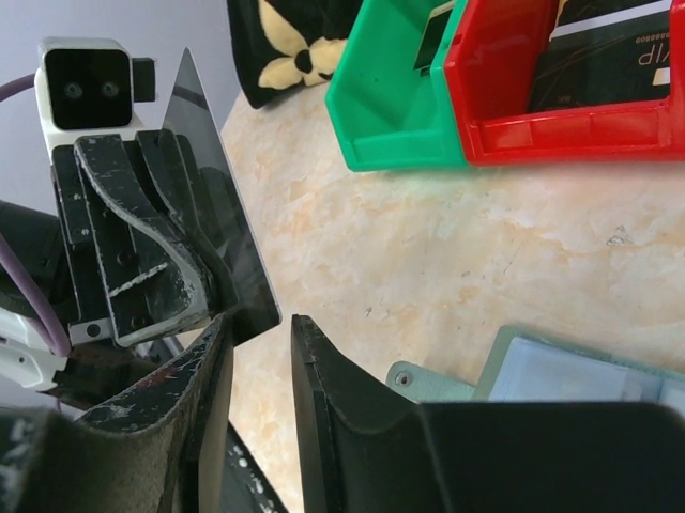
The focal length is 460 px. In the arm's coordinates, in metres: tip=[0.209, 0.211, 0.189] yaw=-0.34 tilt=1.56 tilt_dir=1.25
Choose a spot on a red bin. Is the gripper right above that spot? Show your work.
Red bin: pixel (640, 130)
Going straight down, the gripper lands at: (264, 323)
Offset right in the picture ≈ 0.113 m
Offset up in the picture ≈ 0.105 m
Picture right, in the arm's axes = (cos(yaw), sin(yaw)) = (cos(-0.34), sin(-0.34)) = (0.943, -0.333)
Picture up, in the arm's axes = (-sin(yaw), cos(yaw)) = (0.333, 0.943)
Move = offset right × picture right + offset up × picture up = 0.113 × (0.943, -0.333) + 0.105 × (0.333, 0.943) = (0.142, 0.061) m
Goal = tip + move = (0.209, 0.211) + (0.142, 0.061) = (0.351, 0.272) m
Length of the move = √(0.142² + 0.061²) = 0.155 m
Lined up (within 0.02 m)? 0.155 ≥ 0.02, so no
